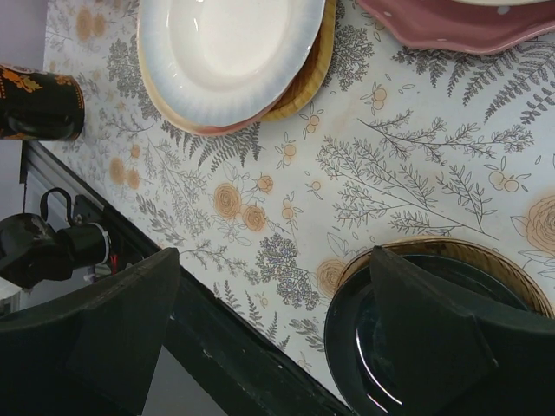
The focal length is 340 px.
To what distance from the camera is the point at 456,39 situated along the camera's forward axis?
220 mm

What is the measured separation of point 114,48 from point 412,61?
396mm

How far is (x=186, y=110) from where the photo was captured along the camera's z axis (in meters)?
0.290

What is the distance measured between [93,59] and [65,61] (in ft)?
0.275

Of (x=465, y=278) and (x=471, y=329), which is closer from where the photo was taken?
(x=471, y=329)

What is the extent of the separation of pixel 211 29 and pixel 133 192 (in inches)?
10.11

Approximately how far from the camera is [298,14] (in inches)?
9.18

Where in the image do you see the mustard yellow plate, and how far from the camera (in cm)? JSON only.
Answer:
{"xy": [316, 65], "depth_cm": 26.8}

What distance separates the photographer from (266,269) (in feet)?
1.175

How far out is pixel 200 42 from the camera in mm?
311

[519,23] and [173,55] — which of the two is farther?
[173,55]

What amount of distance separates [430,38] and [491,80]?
1.95 inches

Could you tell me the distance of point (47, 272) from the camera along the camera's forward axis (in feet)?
1.412

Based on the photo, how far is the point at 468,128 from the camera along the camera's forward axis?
0.781ft

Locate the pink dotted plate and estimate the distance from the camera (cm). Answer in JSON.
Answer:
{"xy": [451, 26], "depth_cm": 22.7}

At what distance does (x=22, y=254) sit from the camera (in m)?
0.399

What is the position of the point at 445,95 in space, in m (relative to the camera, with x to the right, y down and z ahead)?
(0.121, -0.084, 0.243)

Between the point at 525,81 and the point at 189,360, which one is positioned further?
the point at 189,360

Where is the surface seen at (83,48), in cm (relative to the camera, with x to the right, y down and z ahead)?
(-28.8, -24.2, 49.9)
